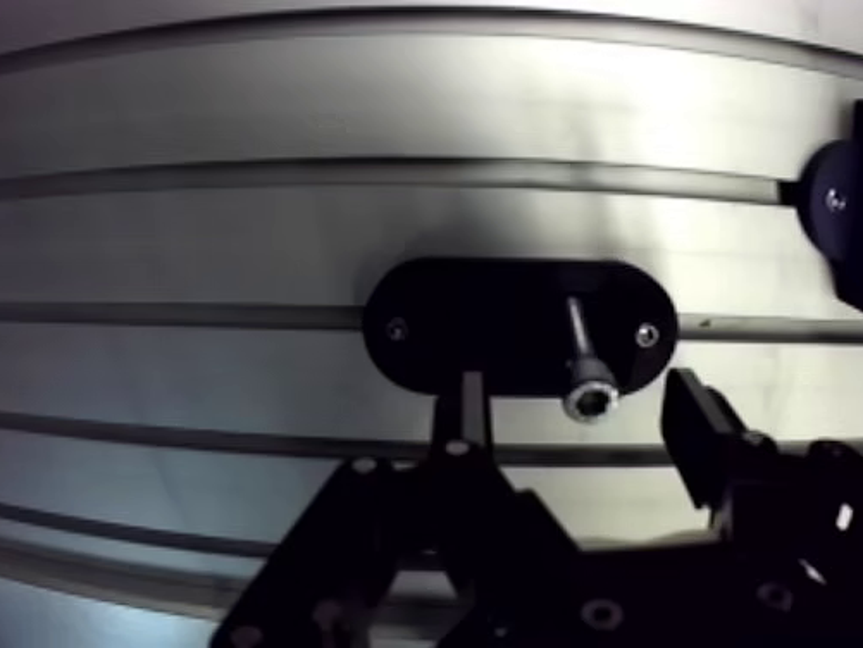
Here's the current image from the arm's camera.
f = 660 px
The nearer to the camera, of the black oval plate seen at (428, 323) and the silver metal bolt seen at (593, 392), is the silver metal bolt.
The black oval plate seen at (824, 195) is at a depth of 19.8 cm.
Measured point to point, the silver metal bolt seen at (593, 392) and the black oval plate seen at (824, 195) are 11.0 cm apart.
